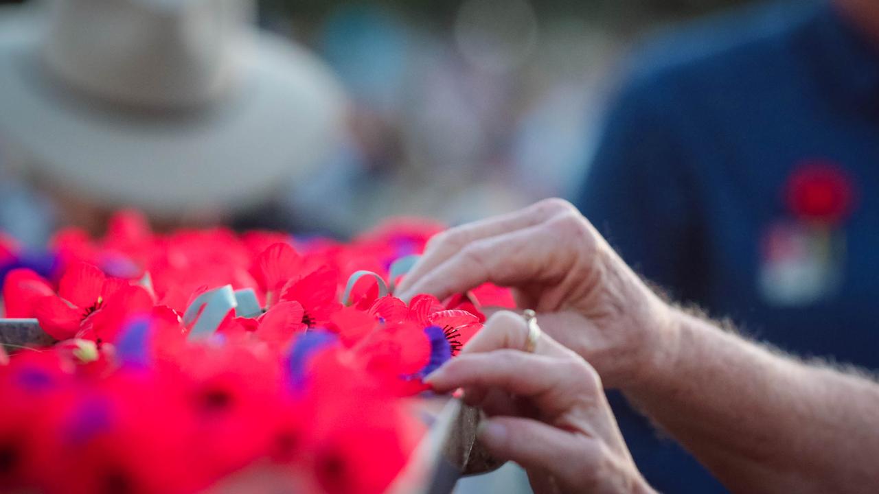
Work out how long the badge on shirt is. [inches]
4.3 inches.

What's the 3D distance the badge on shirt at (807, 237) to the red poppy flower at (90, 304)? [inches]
23.2 inches.

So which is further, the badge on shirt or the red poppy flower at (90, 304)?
The badge on shirt.

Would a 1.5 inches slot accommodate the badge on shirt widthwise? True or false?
False.

